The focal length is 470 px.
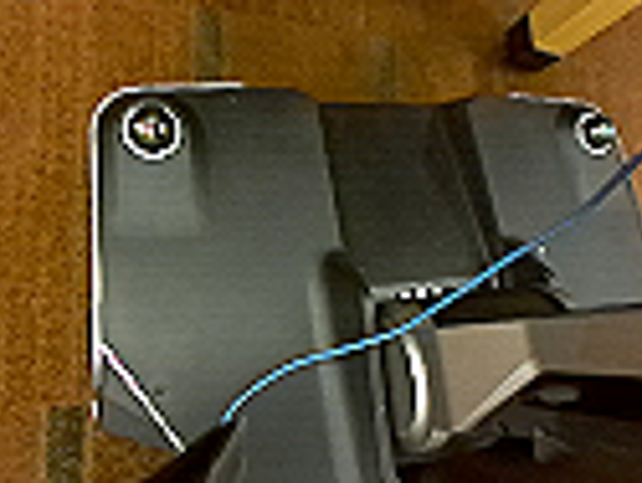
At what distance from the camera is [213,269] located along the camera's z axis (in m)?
0.415

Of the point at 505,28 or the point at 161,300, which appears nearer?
the point at 161,300

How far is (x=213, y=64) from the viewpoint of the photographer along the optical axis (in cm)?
76.1

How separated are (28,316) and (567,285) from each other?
686 millimetres

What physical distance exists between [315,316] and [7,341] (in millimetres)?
466

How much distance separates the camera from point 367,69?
856mm

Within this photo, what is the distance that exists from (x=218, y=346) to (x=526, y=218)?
0.372 metres

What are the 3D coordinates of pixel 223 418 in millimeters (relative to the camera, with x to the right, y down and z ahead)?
(-79, 144, 376)

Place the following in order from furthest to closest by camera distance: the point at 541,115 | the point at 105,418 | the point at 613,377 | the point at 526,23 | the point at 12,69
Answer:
the point at 526,23
the point at 12,69
the point at 541,115
the point at 105,418
the point at 613,377

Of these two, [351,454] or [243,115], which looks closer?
[351,454]

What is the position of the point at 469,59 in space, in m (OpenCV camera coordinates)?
(0.296, -0.363, 0.936)

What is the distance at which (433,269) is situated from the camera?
0.507 metres

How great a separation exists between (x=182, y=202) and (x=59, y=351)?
0.361 meters

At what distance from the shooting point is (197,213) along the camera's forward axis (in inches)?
16.80

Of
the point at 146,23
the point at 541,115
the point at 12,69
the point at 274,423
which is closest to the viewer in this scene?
the point at 274,423

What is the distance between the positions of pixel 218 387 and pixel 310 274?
127 millimetres

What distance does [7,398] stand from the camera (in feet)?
1.982

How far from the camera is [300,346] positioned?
40.5cm

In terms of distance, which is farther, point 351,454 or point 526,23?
point 526,23

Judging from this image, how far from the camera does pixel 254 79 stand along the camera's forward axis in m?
0.780

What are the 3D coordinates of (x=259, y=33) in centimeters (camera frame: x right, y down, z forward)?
(-10.6, -35.8, 79.7)

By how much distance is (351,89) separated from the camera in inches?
33.05

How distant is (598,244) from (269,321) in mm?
413
